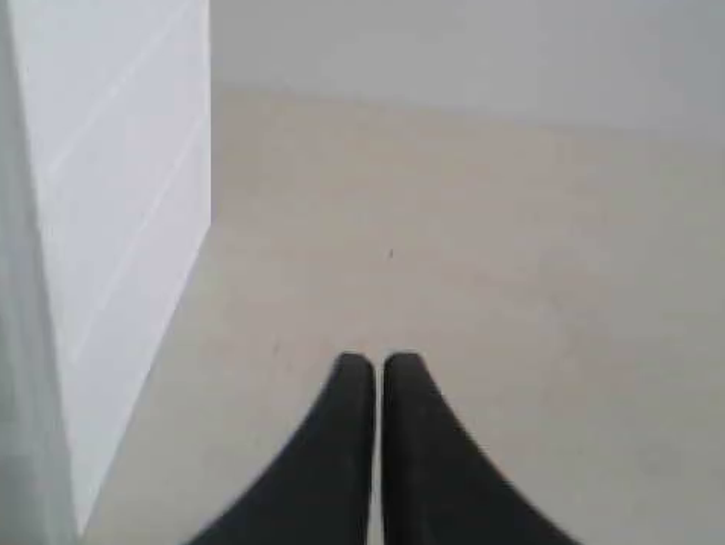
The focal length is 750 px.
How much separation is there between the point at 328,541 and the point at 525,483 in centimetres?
22.3

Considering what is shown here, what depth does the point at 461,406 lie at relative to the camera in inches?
12.09

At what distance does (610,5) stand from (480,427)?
1.066 feet

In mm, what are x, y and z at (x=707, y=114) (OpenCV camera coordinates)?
(245, -112, 519)

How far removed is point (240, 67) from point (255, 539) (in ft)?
1.680

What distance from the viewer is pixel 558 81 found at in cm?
51.9

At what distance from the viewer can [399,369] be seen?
0.371 ft

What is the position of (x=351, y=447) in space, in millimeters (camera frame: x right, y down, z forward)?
(-1, 20, 89)

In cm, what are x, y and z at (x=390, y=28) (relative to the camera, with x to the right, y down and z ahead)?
(2.0, -17.1, 51.2)

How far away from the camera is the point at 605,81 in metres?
0.514

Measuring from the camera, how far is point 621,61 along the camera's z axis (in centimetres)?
50.5

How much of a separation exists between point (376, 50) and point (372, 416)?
46.0 cm

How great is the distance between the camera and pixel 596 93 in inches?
20.48

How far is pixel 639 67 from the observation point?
0.506 meters

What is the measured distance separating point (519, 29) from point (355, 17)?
0.114 meters

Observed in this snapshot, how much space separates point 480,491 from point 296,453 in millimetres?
21

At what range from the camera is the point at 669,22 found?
0.486m

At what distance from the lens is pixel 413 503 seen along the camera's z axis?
3.08 inches
